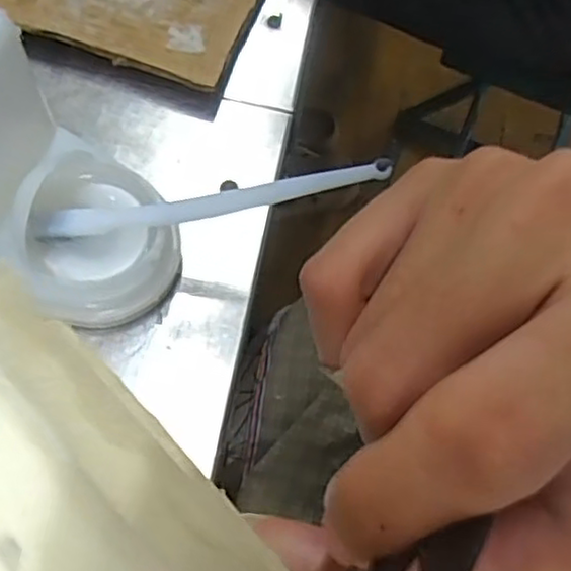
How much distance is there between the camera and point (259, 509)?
1.442ft

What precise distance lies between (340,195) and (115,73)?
34.12 inches

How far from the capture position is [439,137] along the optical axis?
1.382 m

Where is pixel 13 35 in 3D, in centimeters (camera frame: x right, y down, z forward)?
(-11.1, -10.2, 28.5)

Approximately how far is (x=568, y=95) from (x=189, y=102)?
0.503 m

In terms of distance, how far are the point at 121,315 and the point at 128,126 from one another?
0.117 m

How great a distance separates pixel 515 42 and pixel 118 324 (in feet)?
1.617

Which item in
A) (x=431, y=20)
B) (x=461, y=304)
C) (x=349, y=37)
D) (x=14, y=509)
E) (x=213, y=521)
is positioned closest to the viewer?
(x=14, y=509)

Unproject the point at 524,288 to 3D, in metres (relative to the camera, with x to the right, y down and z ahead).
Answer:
(0.040, 0.000, 0.115)

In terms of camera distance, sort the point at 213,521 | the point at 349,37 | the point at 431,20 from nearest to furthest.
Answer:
1. the point at 213,521
2. the point at 431,20
3. the point at 349,37

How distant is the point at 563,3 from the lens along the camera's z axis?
60.8 centimetres

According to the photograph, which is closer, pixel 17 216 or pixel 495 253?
pixel 495 253

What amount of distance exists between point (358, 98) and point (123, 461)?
4.505 ft

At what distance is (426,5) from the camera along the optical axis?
2.117 ft

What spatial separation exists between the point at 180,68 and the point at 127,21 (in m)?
0.046

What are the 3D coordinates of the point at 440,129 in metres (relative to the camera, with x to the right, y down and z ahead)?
(0.306, -0.308, 1.364)

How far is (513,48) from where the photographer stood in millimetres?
651

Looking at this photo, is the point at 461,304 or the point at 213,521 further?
the point at 461,304

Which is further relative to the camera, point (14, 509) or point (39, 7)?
point (39, 7)

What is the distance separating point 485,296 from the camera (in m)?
0.115

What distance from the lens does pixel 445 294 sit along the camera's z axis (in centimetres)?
11.6

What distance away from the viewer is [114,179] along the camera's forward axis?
34.0 cm

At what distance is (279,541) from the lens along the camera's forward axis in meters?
0.136
